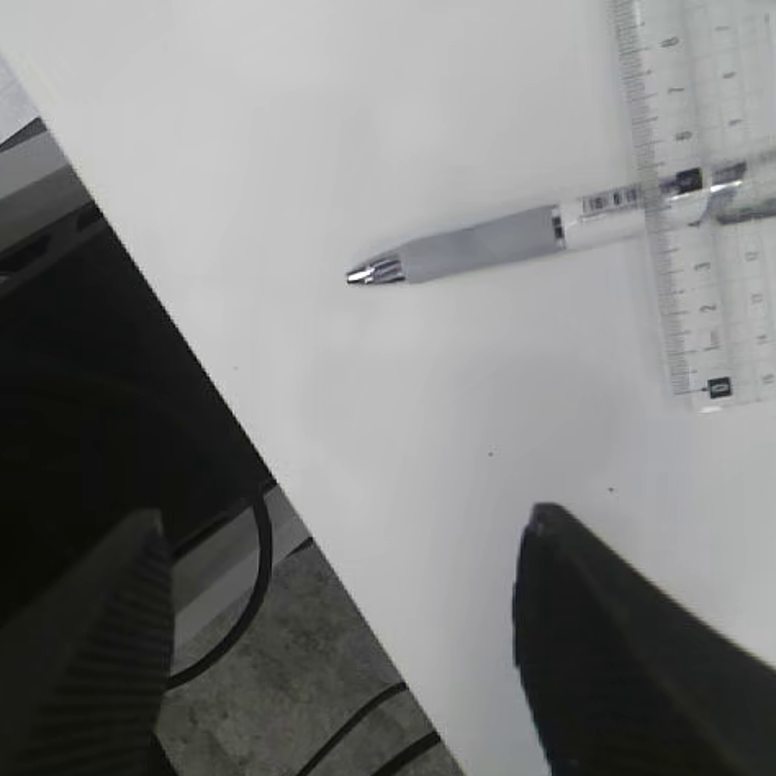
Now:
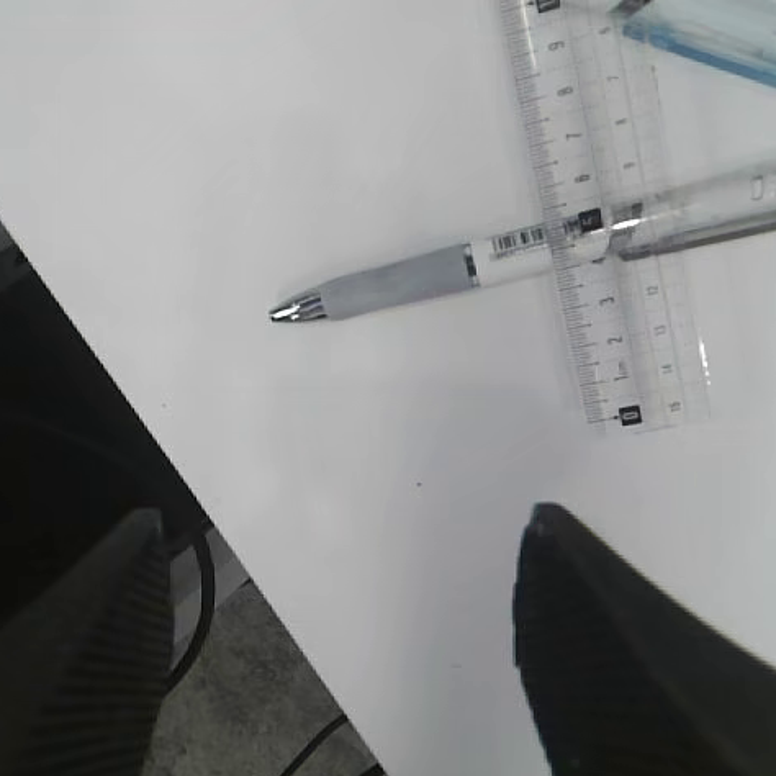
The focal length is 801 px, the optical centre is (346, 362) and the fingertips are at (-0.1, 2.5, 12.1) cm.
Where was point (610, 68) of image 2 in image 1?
[720, 18]
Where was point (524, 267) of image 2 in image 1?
[615, 230]
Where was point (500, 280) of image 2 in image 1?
[588, 244]
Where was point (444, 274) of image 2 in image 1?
[529, 236]
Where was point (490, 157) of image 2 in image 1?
[585, 113]
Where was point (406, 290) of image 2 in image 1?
[489, 253]
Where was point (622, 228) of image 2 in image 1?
[723, 189]
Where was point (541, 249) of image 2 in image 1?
[634, 211]
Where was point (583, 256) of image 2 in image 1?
[679, 218]
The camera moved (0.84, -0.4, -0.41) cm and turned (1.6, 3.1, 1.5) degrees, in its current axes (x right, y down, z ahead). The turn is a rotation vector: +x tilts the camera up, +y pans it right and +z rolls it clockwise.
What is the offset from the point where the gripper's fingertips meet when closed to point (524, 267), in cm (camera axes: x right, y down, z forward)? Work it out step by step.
Same point in image 1: (615, 230)
Lens distortion: small
Corrected for the turn = (615, 230) rotated by (-1.6, -3.1, -1.5) degrees = (563, 249)
Parallax in x = 563 - 524 = 39 px
Pixels from centre = 563 - 346 = 217 px
Depth = (focal length * move right - pixels from centre * move ahead) / parallax = (801 * 0.84 - 217 * (-0.41)) / 39 = (672.84 - (-88.97)) / 39 = 761.81 / 39 = 19.5 cm
Right of the camera = (x - centre x) * depth / focal length = (524 - 346) * 19.5 / 801 = 4.3 cm
Down from the camera = (y - centre y) * depth / focal length = (267 - 362) * 19.5 / 801 = -2.3 cm
From the fingertips = (right, down, depth) - fingertips = (4.3, -2.3, 19.5) - (-0.1, 2.5, 12.1) = (4.4, -4.8, 7.4) cm
Between the fingers? no
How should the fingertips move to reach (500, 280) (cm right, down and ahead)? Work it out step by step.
Same point in image 1: (588, 244)
Lens distortion: small
Corrected for the turn = (588, 244) rotated by (-1.6, -3.1, -1.5) degrees = (538, 263)
Parallax in x = 538 - 500 = 38 px
Pixels from centre = 538 - 346 = 192 px
Depth = (focal length * move right - pixels from centre * move ahead) / parallax = (801 * 0.84 - 192 * (-0.41)) / 38 = (672.84 - (-78.72)) / 38 = 751.56 / 38 = 19.8 cm
Right of the camera = (x - centre x) * depth / focal length = (500 - 346) * 19.8 / 801 = 3.8 cm
Down from the camera = (y - centre y) * depth / focal length = (280 - 362) * 19.8 / 801 = -2.0 cm
From the fingertips = (right, down, depth) - fingertips = (3.8, -2.0, 19.8) - (-0.1, 2.5, 12.1) = (3.9, -4.5, 7.7) cm
Between the fingers? no
